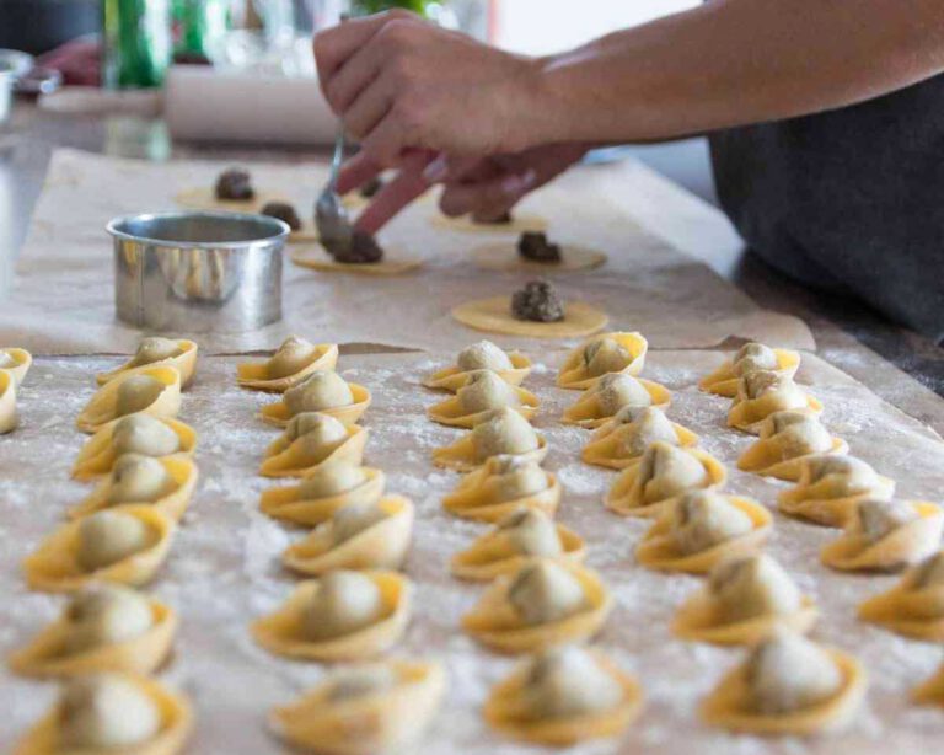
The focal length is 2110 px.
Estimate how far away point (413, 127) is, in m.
0.948
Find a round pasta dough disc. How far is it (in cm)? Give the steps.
Pixel: (511, 326)
Opposite edges: (452, 315), (605, 324)
Apparent size = sqrt((605 - 452)**2 + (324 - 315)**2) = 153 px
Physical size ~ 6.9 cm
Depth = focal length * physical size / apparent size = 2110 * 6.9 / 153 = 95.2 cm
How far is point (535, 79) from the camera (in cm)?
93.1
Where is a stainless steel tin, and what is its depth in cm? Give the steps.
Pixel: (198, 271)
Opposite edges: (114, 269), (280, 272)
Apparent size = sqrt((280 - 114)**2 + (272 - 269)**2) = 166 px
Physical size ~ 7.1 cm
Depth = focal length * physical size / apparent size = 2110 * 7.1 / 166 = 90.2 cm
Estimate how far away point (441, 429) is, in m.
0.810
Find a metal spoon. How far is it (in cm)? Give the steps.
Pixel: (333, 207)
Opposite edges: (333, 256), (338, 124)
Apparent size = sqrt((338 - 333)**2 + (256 - 124)**2) = 132 px
Physical size ~ 6.6 cm
Depth = focal length * physical size / apparent size = 2110 * 6.6 / 132 = 105.5 cm
